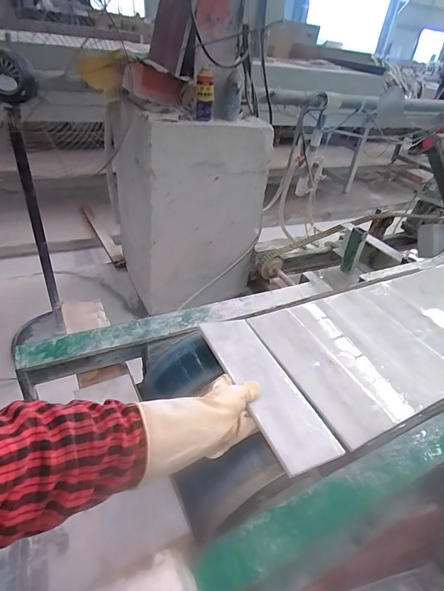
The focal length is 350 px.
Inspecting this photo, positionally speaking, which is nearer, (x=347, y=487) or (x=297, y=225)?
(x=347, y=487)

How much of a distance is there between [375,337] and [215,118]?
1087 mm

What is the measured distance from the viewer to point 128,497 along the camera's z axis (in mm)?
1102

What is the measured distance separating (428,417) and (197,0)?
1.545 meters

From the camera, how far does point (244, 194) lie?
5.093 ft

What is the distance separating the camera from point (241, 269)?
1.763 meters

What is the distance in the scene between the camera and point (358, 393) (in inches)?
23.00

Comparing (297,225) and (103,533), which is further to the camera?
(297,225)

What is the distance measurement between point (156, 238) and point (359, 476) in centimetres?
124.6

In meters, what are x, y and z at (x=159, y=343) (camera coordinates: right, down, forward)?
(-0.124, 0.096, 0.712)

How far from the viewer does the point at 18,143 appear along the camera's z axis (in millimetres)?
1115

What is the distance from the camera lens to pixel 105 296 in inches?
76.15

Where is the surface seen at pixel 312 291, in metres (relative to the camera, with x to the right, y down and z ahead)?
(0.228, -0.010, 0.872)

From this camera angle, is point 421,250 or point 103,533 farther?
point 421,250

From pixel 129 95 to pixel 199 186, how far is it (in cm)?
41.8

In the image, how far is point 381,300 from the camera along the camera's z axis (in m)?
0.802

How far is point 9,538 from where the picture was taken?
0.908 ft

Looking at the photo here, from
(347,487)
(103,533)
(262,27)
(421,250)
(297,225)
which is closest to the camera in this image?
(347,487)

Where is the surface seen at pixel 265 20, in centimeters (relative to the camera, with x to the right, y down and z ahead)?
(16.7, -105.7, 133.1)

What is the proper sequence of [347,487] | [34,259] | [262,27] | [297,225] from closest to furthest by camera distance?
[347,487] < [262,27] < [34,259] < [297,225]

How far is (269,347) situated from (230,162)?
3.308 feet

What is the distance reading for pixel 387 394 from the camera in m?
0.591

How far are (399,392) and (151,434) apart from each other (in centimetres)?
43.9
